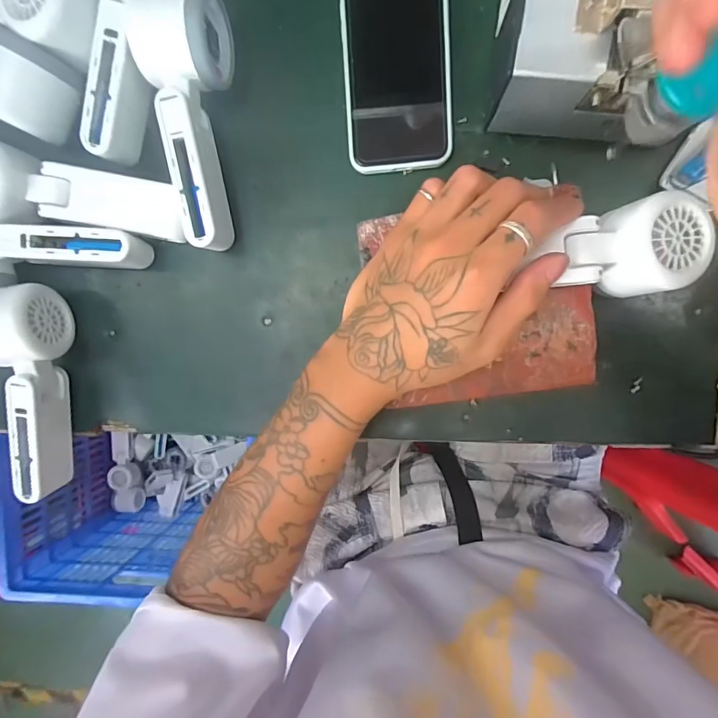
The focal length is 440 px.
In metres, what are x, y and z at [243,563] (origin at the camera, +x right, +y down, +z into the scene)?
(-0.078, 0.138, 0.294)

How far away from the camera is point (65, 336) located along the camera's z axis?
35.2cm

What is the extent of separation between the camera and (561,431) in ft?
1.099

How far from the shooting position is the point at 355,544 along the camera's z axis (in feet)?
1.512

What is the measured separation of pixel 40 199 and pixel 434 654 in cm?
42.3

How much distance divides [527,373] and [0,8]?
429 mm

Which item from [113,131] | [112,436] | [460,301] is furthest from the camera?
[112,436]

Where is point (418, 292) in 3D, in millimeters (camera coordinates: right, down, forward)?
(32, -36, 243)

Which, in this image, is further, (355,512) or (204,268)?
(355,512)

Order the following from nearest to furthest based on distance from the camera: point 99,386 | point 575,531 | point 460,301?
point 460,301, point 99,386, point 575,531

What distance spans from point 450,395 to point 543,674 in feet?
0.568

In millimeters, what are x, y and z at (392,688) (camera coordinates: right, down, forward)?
(20, 198, 261)

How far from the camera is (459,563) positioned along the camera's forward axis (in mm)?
394

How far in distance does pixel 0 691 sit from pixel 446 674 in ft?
5.494

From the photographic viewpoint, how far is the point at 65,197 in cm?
32.2

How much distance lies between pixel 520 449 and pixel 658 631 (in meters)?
0.930

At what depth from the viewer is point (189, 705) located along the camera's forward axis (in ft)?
0.827

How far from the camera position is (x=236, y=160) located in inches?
13.47

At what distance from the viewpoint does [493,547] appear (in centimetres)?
40.1

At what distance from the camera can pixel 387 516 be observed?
1.531ft

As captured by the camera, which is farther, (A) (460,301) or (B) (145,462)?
(B) (145,462)

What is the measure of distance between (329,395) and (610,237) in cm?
19.6

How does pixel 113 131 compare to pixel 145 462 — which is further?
pixel 145 462
